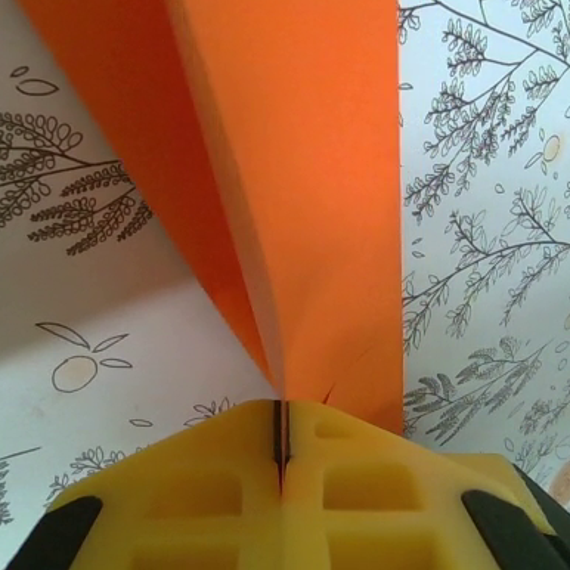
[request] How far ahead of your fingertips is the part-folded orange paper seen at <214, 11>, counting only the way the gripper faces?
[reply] 0.027 m from the fingertips.
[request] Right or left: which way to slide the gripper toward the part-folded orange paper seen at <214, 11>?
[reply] Left, no doubt.
